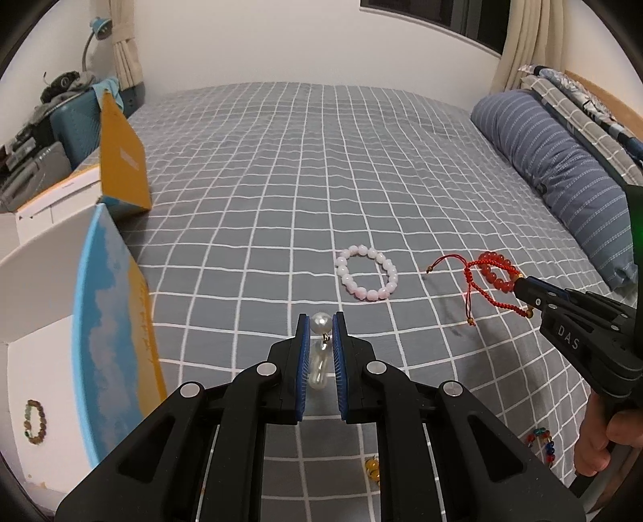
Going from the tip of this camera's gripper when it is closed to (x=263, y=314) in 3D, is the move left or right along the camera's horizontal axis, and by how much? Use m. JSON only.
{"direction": "left", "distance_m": 0.053}

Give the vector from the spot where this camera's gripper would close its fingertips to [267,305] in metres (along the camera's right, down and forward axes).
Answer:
(-0.049, 0.006, 0.100)

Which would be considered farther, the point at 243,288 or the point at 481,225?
the point at 481,225

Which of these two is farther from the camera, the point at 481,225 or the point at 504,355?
the point at 481,225

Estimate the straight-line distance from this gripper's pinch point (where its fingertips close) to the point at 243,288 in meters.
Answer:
0.135

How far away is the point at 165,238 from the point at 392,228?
1.015ft

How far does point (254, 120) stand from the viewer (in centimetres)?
62.2

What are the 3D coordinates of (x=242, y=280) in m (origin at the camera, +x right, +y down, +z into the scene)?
(-0.080, 0.017, 0.248)

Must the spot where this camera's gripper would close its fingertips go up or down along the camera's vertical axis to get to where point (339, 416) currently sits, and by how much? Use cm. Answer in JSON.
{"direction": "down", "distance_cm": 8.6}

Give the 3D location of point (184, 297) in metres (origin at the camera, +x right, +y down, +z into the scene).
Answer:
(-0.138, 0.035, 0.225)

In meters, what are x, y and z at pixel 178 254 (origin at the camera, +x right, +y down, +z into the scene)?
(-0.170, -0.010, 0.262)

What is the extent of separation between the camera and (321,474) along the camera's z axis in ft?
0.448

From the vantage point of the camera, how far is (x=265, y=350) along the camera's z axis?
0.199 metres

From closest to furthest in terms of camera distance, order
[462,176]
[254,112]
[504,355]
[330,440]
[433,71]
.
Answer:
1. [330,440]
2. [504,355]
3. [462,176]
4. [254,112]
5. [433,71]

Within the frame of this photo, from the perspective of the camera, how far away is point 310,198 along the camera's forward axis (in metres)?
0.363

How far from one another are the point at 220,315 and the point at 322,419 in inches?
5.12

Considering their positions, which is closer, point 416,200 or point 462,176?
point 416,200

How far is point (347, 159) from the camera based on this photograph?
0.473 meters

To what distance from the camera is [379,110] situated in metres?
0.704

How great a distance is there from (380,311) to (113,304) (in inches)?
9.21

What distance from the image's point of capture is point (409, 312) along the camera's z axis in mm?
233

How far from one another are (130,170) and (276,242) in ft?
0.728

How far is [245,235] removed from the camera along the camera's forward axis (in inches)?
11.63

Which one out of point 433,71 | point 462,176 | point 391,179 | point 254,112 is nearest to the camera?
point 391,179

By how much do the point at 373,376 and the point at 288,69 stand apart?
109.8 centimetres

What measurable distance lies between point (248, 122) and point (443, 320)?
27.04 inches

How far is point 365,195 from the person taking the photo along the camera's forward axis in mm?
385
